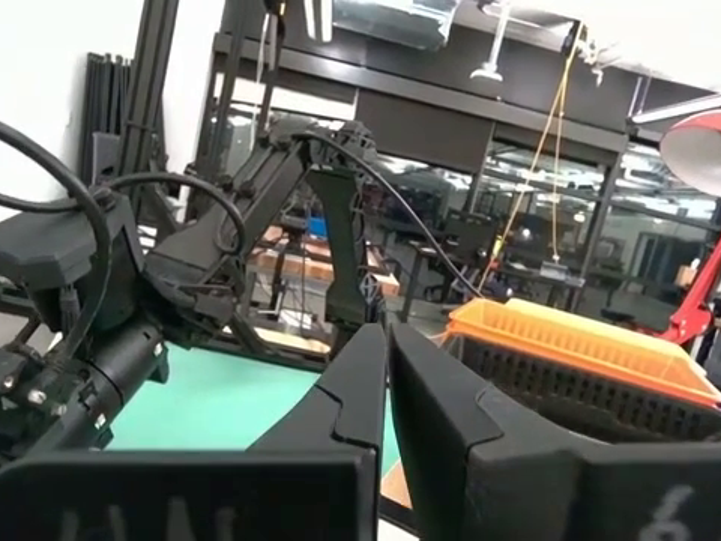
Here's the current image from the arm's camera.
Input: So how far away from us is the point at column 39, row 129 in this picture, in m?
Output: About 3.578 m.
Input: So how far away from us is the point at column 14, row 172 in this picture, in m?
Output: About 3.258 m.
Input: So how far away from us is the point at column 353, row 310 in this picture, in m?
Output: About 0.704 m.
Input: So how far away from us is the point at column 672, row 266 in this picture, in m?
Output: About 4.691 m.
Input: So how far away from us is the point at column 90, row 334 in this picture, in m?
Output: About 0.286 m.
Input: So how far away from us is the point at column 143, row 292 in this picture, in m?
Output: About 0.313 m.
